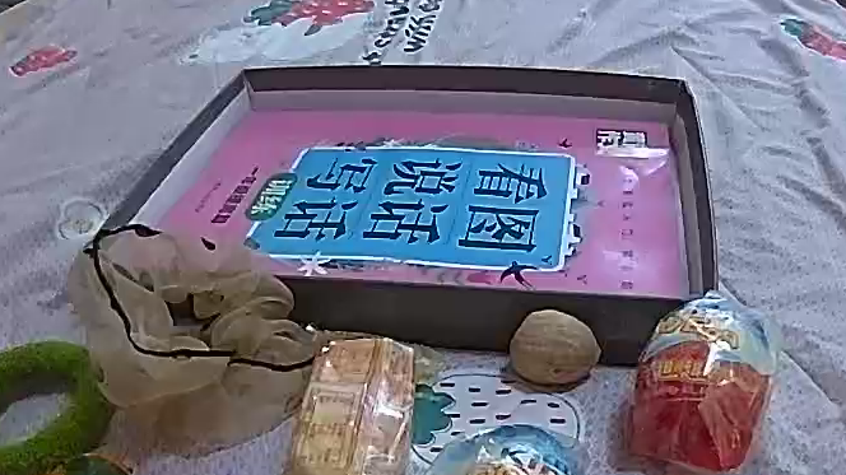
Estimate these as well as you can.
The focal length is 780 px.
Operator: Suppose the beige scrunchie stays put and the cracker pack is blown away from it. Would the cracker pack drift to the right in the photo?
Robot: Yes.
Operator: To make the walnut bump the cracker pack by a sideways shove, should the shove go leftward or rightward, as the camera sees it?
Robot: Leftward.
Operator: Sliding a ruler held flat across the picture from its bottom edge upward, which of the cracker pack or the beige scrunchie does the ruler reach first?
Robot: The cracker pack.
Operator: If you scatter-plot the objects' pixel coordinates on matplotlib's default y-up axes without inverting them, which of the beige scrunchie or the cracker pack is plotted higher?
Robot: The cracker pack.
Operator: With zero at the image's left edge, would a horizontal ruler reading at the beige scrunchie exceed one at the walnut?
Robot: No.
